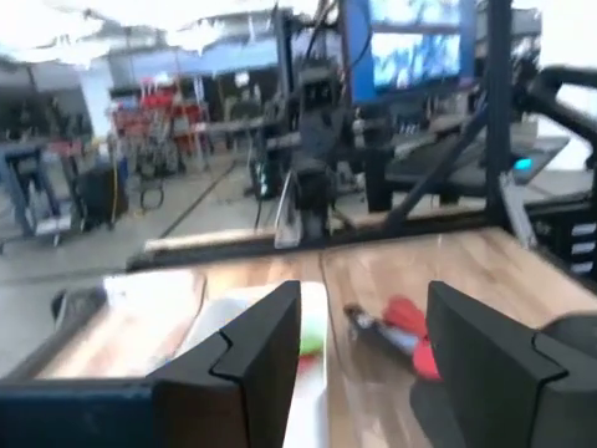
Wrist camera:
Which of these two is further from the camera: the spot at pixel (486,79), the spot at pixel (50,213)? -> the spot at pixel (50,213)
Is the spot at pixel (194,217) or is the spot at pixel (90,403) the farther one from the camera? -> the spot at pixel (194,217)
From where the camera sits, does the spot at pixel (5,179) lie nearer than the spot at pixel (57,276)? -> no
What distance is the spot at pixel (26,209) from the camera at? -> approximately 3.37 metres
